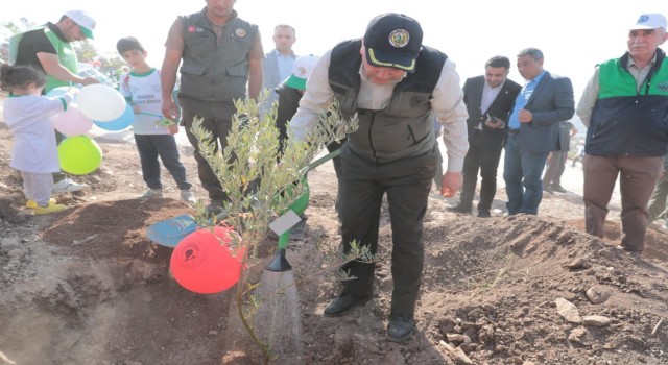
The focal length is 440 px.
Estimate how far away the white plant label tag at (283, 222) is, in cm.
205.5
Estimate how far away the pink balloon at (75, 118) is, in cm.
402.0
